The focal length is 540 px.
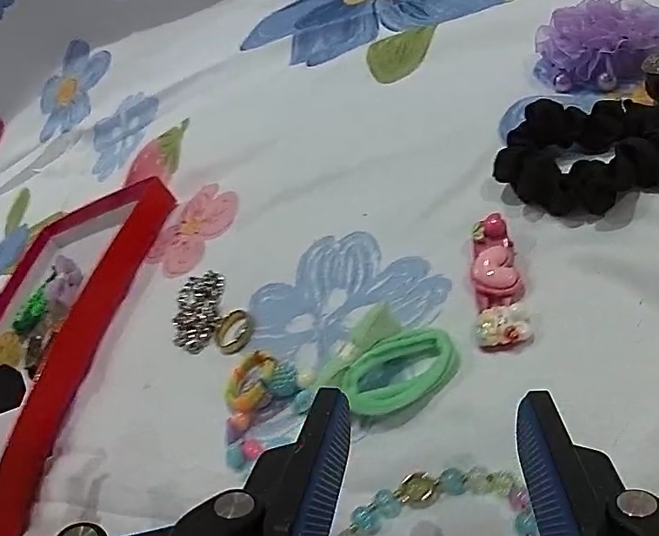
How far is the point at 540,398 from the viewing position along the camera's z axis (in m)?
0.107

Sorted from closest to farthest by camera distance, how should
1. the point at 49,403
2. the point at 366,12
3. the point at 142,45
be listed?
the point at 49,403, the point at 366,12, the point at 142,45

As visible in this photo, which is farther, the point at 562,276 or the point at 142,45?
the point at 142,45

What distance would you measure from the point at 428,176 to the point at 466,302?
0.083m

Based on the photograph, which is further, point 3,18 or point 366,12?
point 3,18

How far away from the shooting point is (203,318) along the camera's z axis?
28.9 cm

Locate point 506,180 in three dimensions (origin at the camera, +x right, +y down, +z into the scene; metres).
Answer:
(0.076, -0.038, 0.222)

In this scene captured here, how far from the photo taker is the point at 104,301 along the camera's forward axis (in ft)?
1.100

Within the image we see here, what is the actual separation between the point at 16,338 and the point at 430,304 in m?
0.363

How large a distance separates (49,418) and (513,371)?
0.266 metres

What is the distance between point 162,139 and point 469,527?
42.3cm

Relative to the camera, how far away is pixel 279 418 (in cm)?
21.7

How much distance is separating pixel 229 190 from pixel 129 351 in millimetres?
127

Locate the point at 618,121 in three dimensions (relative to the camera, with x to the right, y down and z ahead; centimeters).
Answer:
(12.5, -6.6, 20.5)

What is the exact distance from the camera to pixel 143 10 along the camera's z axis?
563mm

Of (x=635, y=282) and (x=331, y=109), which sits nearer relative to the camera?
(x=635, y=282)

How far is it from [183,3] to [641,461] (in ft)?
2.010

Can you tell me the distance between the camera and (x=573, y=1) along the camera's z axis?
0.312 metres

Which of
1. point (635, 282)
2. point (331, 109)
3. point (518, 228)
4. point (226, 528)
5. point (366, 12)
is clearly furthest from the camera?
point (366, 12)

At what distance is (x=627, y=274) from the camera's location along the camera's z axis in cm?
17.5

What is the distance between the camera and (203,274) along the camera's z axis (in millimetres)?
315

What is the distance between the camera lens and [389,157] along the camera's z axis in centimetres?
28.9

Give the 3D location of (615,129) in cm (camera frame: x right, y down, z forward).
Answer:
(12.3, -6.2, 20.5)
